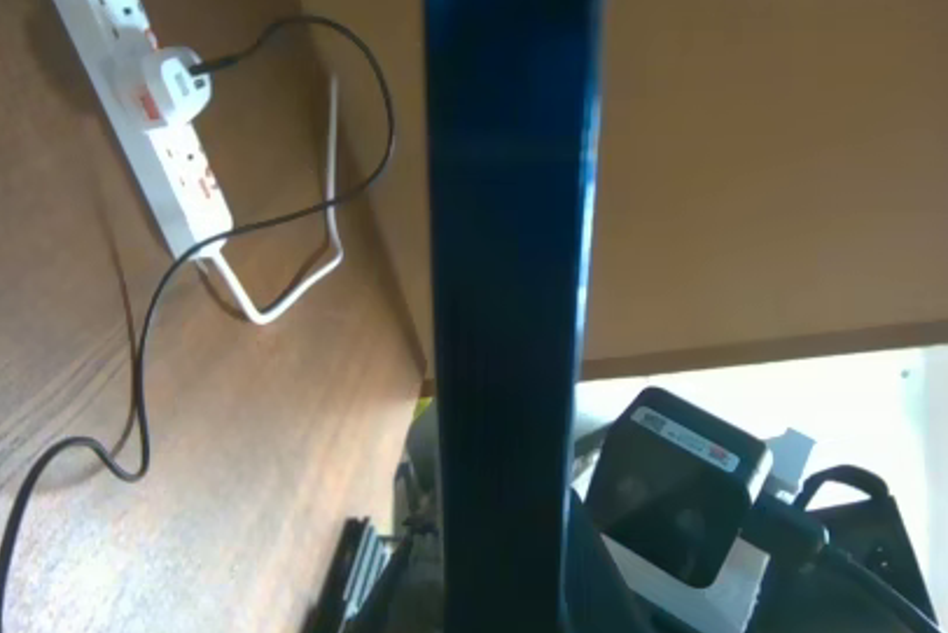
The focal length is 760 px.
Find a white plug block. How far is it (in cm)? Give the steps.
Pixel: (152, 94)
Edges: (112, 123), (210, 77)
Apparent size = sqrt((210 - 112)**2 + (123 - 77)**2) = 108 px
True size ~ 7.2 cm
Depth = focal length * true size / apparent size = 760 * 7.2 / 108 = 50.7 cm
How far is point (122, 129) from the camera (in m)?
0.524
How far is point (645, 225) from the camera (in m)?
0.943
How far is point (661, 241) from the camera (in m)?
0.952
